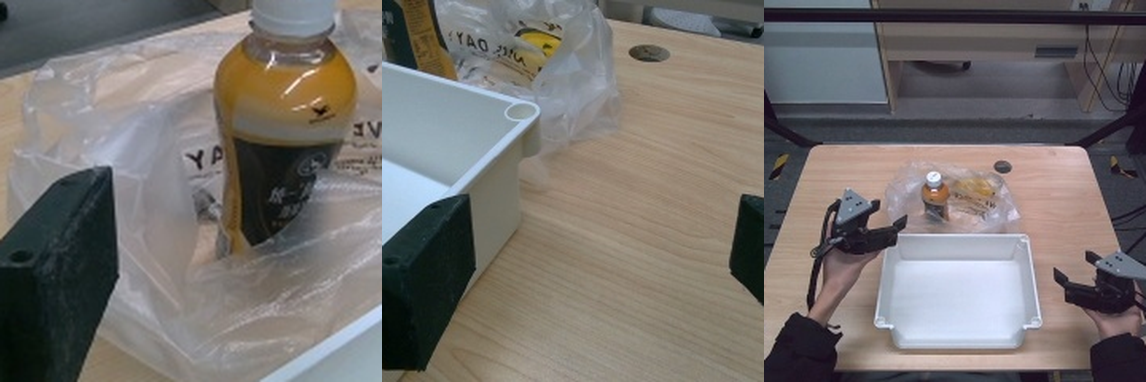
the spot at (45, 310) observed depth:
7 centimeters
straight-line distance the bag near (125, 139) to the spot at (261, 81):
10 centimeters
the bag near (125, 139) camera distance:
27 centimeters
the bottle near (287, 113) camera depth:
19 centimeters
depth at the spot at (289, 268):
18 centimeters
foreground pick, the spot at (261, 81) vs the spot at (90, 48):
the spot at (261, 81)
